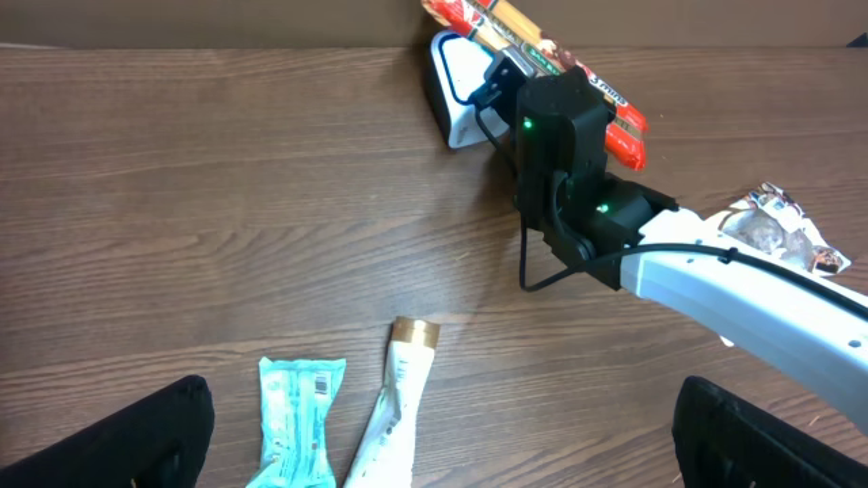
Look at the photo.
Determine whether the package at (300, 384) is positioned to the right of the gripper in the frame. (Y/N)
N
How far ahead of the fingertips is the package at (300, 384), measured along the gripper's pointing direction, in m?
~0.262 m
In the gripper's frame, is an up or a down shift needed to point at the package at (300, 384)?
down
